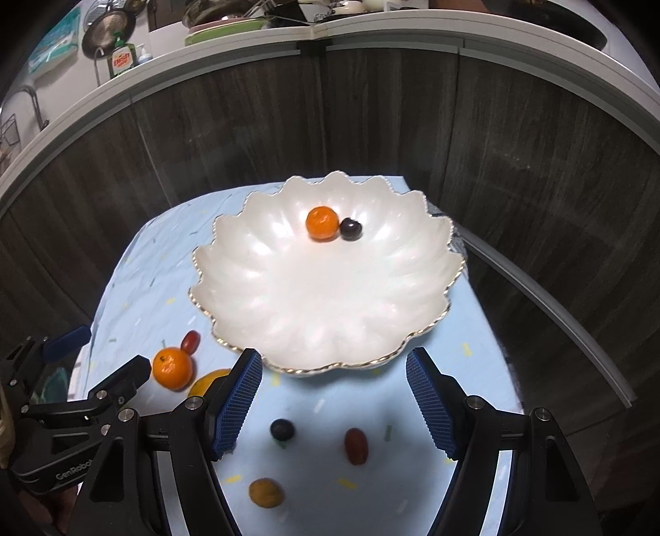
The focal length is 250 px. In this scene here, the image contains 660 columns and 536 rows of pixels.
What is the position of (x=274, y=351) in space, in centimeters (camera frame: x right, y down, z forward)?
(-5.5, 6.3, 22.8)

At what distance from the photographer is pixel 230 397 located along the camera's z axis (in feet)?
0.253

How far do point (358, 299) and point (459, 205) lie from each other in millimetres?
286

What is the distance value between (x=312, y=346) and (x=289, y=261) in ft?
0.411

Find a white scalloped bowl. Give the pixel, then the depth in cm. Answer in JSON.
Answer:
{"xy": [288, 297], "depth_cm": 28.2}

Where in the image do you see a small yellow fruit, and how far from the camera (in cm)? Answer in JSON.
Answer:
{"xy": [266, 492], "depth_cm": 14.2}

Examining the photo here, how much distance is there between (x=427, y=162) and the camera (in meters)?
0.409

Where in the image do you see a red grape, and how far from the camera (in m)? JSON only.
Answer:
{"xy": [190, 342], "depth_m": 0.245}

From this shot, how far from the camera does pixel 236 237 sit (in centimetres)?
30.7

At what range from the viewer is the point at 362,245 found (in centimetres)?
32.6

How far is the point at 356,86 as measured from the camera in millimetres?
421

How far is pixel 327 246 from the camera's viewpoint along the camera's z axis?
0.330 meters

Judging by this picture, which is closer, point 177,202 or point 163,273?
point 163,273

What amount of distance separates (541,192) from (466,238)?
0.185 m

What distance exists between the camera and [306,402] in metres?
0.211

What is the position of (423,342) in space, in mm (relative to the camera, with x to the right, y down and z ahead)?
(89, 59, 238)

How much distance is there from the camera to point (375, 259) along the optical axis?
309 mm

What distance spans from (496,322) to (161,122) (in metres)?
0.811

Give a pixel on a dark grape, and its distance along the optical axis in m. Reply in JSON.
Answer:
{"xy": [281, 430], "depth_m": 0.186}

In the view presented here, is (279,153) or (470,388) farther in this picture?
(279,153)

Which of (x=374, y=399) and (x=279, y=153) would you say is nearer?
(x=374, y=399)
